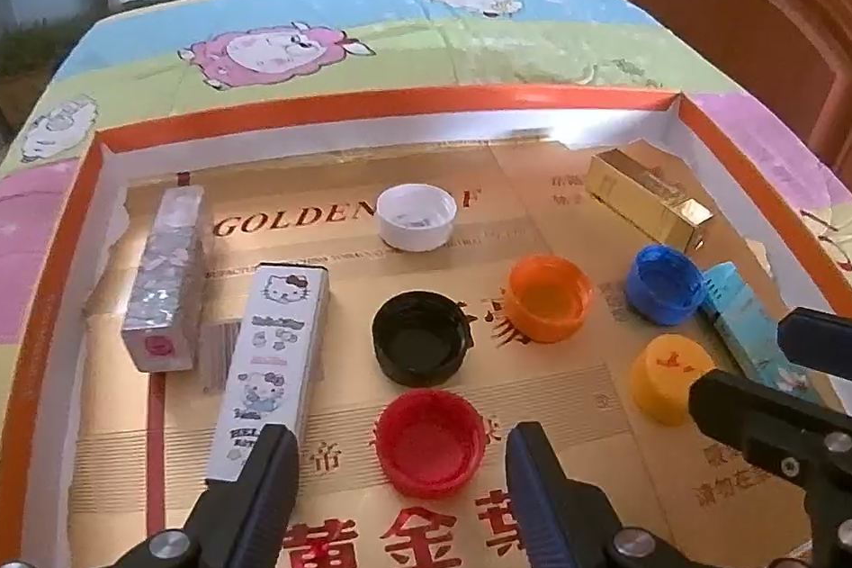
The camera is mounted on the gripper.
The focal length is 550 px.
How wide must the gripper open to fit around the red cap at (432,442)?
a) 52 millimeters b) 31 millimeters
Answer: b) 31 millimeters
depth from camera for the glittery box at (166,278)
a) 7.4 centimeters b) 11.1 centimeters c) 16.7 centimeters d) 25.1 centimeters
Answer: c) 16.7 centimeters
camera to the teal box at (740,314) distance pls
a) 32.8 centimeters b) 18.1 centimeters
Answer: b) 18.1 centimeters
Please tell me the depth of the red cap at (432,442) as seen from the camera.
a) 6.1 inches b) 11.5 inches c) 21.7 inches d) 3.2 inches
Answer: a) 6.1 inches
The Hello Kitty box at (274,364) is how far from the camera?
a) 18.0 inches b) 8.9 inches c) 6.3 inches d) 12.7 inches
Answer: c) 6.3 inches
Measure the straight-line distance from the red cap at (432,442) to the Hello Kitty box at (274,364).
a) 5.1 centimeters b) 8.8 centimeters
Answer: a) 5.1 centimeters
